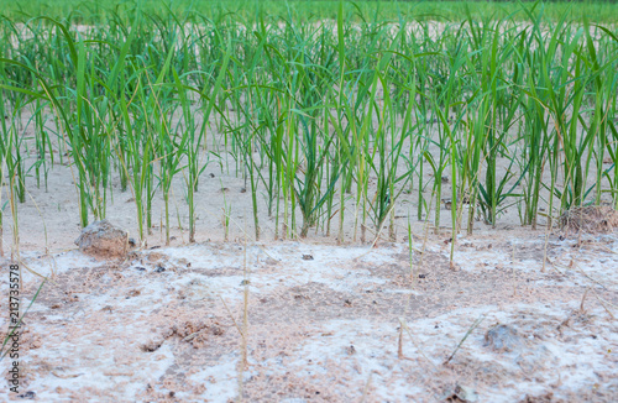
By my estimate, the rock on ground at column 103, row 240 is five feet from the camera.
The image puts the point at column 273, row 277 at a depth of five feet.
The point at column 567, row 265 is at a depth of five feet.
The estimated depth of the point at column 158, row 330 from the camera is four feet.
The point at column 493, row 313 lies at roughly four feet from the camera.
